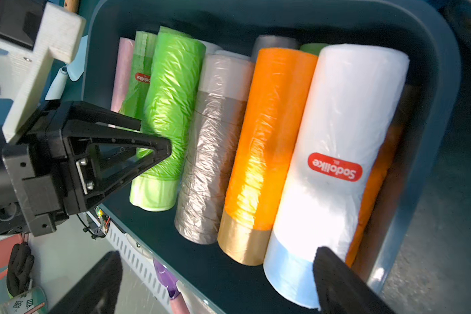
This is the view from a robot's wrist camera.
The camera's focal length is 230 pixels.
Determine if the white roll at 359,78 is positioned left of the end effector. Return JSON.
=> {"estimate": false}
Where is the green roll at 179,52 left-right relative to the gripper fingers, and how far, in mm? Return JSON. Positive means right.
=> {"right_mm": -29}
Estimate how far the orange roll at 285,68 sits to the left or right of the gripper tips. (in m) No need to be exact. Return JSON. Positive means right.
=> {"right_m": 0.05}
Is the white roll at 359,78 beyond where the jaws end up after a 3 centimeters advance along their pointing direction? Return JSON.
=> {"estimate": true}
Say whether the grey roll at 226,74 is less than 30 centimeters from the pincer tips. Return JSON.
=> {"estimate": true}
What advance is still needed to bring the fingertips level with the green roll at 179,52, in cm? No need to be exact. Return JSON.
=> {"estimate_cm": 14}
